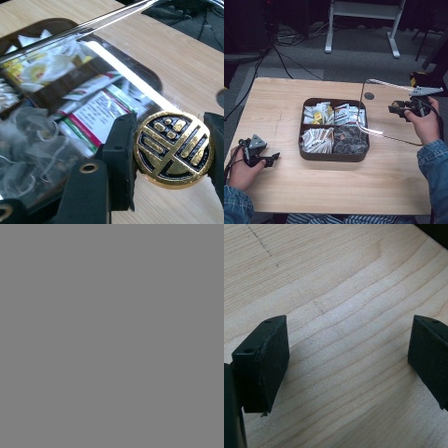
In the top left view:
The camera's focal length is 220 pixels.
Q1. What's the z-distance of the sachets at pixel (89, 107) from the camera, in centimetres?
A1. I'd estimate 26.1 cm.

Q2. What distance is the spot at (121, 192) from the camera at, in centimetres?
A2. 7.5 cm or so.

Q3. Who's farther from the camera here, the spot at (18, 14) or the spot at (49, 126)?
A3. The spot at (18, 14), I'd say.

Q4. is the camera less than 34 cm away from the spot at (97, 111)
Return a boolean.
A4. True

